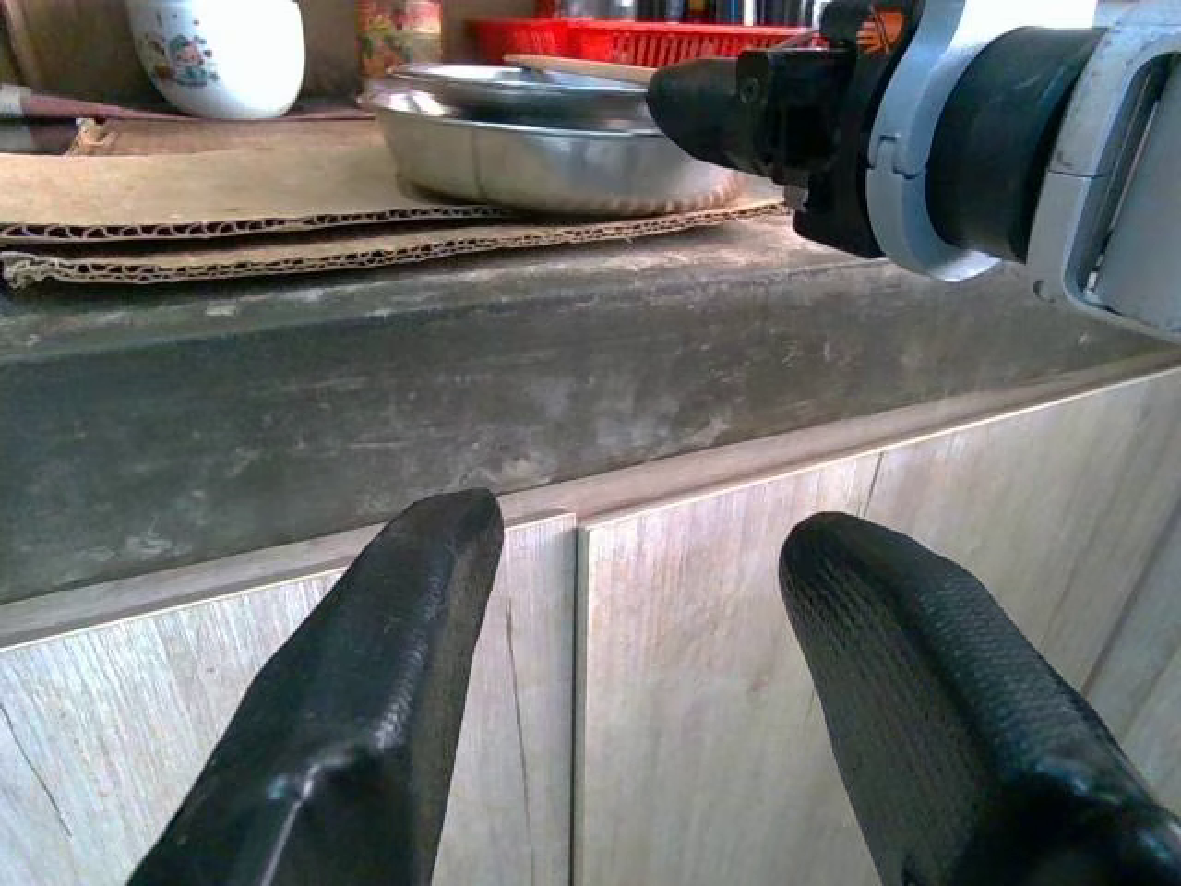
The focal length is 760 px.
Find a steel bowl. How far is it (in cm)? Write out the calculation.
Location: (620, 174)
Endpoints: (386, 138), (737, 191)
Size in pixels = sqrt((737 - 386)^2 + (191 - 138)^2) = 355 px
Physical size: about 13.5 cm
Depth = focal length * physical size / size in pixels = 760 * 13.5 / 355 = 28.9 cm
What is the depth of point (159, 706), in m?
0.248
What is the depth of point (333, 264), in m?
0.229
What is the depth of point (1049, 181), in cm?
14.0
